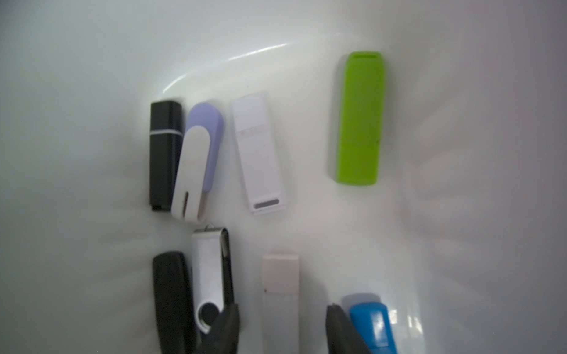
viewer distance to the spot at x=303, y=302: 10.4 centimetres
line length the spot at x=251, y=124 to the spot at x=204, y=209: 5.1 centimetres
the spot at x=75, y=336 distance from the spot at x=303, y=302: 9.7 centimetres
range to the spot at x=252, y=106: 11.3 centimetres
